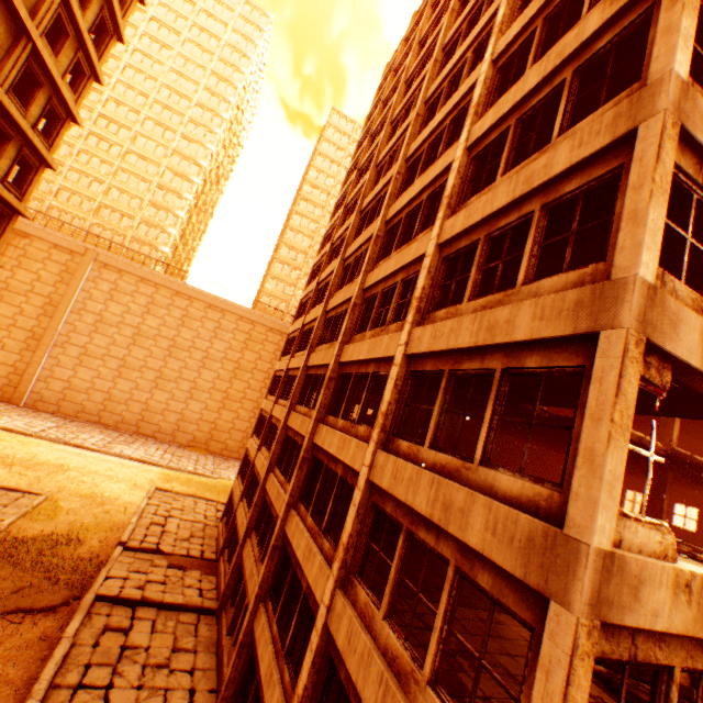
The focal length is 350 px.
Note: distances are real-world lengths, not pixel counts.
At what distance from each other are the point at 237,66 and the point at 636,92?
71000 millimetres

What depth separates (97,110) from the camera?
162 ft

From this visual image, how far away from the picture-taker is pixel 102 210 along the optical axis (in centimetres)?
4916

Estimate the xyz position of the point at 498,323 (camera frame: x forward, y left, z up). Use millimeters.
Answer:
(5871, -2449, 468)

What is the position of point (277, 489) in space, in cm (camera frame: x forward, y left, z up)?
(1448, 305, -568)

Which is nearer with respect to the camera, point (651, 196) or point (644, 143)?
point (651, 196)

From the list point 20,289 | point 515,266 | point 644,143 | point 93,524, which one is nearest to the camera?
point 644,143

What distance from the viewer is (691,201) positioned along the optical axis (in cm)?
493

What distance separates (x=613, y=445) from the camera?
3.71 m

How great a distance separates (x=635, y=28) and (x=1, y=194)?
23485mm

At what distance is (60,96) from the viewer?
17.9 m

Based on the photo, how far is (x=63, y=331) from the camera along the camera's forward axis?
3888cm

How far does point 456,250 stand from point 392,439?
15.3 feet

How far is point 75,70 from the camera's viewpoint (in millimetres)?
19516

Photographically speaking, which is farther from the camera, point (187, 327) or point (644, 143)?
point (187, 327)

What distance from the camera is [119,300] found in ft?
135

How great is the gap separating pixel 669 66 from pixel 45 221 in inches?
2468

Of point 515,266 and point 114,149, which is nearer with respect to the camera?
point 515,266

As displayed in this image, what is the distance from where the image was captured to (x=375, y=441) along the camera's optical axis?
26.8 ft

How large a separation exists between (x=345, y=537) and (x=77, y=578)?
1555 cm

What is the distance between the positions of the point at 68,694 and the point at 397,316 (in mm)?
16658

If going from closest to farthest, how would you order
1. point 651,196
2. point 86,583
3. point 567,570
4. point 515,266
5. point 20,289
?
point 567,570
point 651,196
point 515,266
point 86,583
point 20,289

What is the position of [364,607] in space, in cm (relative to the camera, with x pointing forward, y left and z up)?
(662, -24, -483)
